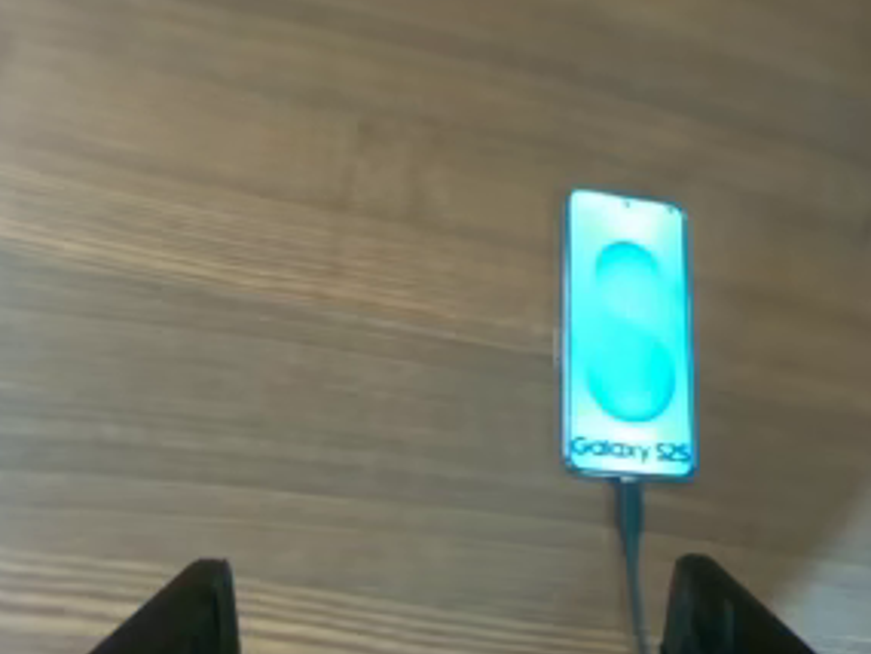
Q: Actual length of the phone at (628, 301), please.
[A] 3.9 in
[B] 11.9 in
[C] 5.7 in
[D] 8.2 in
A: [C] 5.7 in
